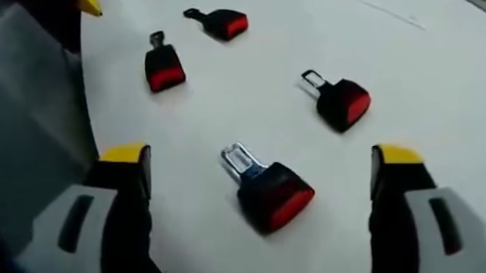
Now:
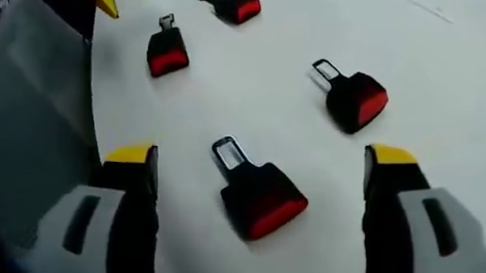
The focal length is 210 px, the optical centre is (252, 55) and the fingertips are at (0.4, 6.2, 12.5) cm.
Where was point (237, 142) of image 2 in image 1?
[243, 148]
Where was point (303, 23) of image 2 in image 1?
[287, 37]
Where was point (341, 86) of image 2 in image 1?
[329, 93]
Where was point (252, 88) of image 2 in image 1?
[249, 99]
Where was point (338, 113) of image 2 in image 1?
[328, 116]
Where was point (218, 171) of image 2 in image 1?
[229, 176]
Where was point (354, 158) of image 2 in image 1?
[347, 156]
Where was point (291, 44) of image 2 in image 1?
[279, 57]
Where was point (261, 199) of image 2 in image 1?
[275, 194]
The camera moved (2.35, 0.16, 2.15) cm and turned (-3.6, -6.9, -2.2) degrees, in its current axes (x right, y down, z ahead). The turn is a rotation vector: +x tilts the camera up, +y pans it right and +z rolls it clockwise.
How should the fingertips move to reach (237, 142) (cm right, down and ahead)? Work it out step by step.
Same point in image 1: (243, 148)
Lens distortion: small
With the camera's turn undone = (243, 148) rotated by (3.6, 6.9, 2.2) degrees = (265, 133)
Disparity in x = 265 - 237 = 28 px
Pixels from centre = 265 - 252 = 13 px
Depth = (focal length * move right - pixels from centre * move ahead) / disparity = (210 * 2.35 - 13 * 2.15) / 28 = (493.5 - 27.95) / 28 = 465.55 / 28 = 16.6 cm
Right of the camera ≈ -1.3 cm
Down from the camera ≈ 7.4 cm
Offset = (right, down, depth) - fingertips = (-1.3, 7.4, 16.6) - (0.4, 6.2, 12.5) = (-1.7, 1.2, 4.1) cm
Between the fingers? no
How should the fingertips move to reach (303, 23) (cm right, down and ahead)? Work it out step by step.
Same point in image 1: (287, 37)
Lens distortion: too large to triangulate
Estimated depth ≈ 30.3 cm
Right of the camera ≈ 7.6 cm
Down from the camera ≈ -4.8 cm
Offset = (right, down, depth) - fingertips = (7.6, -4.8, 30.3) - (0.4, 6.2, 12.5) = (7.2, -11.0, 17.8) cm
Between the fingers? no
